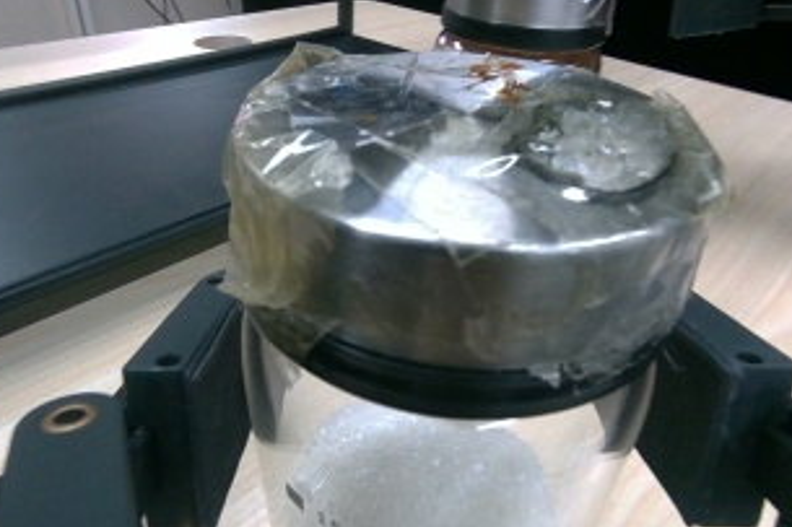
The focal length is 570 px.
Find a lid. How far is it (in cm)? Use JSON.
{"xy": [473, 193], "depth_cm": 5.9}
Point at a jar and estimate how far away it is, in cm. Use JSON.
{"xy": [559, 19], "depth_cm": 28.8}
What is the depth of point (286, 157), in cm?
6.4
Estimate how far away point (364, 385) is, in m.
0.06
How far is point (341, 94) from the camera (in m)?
0.08
